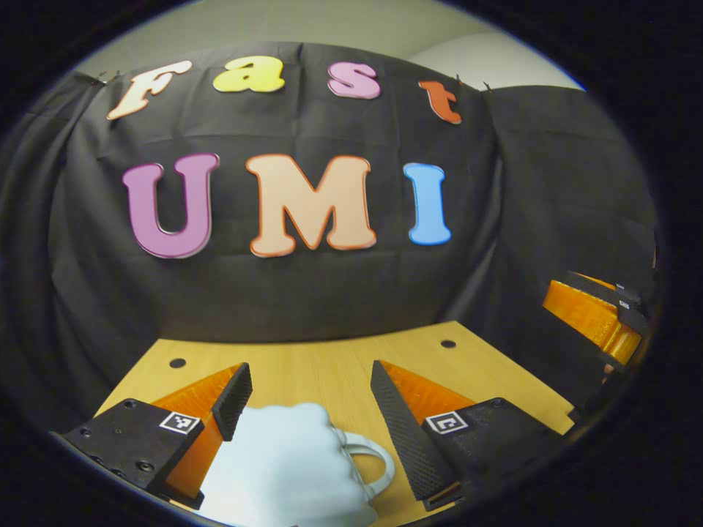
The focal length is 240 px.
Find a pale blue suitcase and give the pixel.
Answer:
(285, 468)

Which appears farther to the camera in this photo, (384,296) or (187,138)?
(384,296)

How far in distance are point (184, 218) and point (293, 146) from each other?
1.149ft

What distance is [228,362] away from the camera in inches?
20.67

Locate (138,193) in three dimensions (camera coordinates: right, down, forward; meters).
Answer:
(-0.554, -0.223, 0.402)

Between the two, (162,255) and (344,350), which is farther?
(344,350)

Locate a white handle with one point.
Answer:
(375, 462)

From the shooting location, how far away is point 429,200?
68.9 centimetres

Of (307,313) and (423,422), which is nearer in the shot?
(423,422)

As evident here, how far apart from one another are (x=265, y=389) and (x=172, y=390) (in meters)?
0.245

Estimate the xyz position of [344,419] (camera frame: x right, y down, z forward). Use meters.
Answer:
(0.001, 0.362, 0.385)

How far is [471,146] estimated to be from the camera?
693mm

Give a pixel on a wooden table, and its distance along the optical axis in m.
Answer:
(314, 365), 0.565 m

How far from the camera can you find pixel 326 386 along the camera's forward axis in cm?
48.5

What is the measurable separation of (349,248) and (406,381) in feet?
1.814

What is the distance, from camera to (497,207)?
789 mm

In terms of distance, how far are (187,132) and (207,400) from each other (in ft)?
2.202

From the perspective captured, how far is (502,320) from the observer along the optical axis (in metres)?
0.792

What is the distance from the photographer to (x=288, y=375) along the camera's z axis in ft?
1.679

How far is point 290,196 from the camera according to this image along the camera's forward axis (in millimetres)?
552
